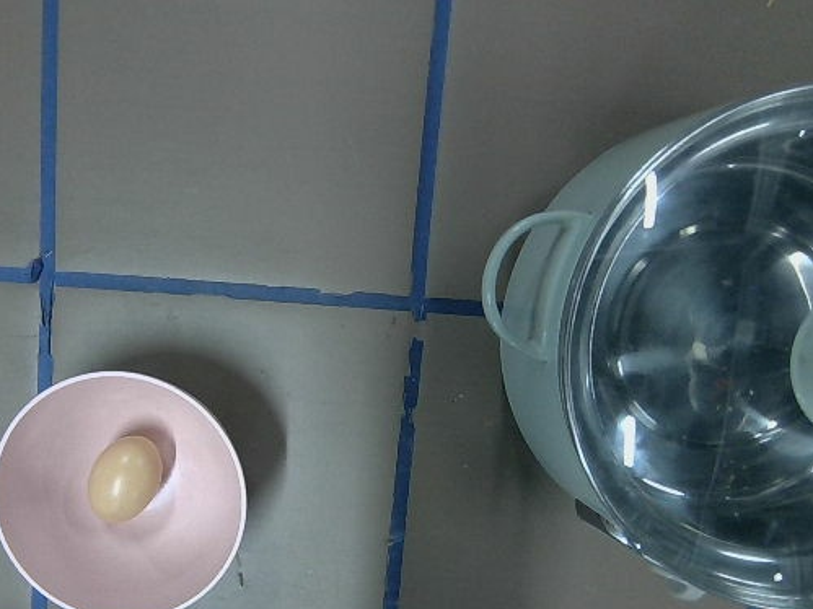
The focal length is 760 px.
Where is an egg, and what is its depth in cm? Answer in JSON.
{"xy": [124, 486], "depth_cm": 47.3}
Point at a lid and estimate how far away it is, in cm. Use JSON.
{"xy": [693, 332], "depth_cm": 44.3}
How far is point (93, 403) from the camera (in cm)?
46.6
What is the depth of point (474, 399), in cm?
48.9
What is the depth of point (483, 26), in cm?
45.5
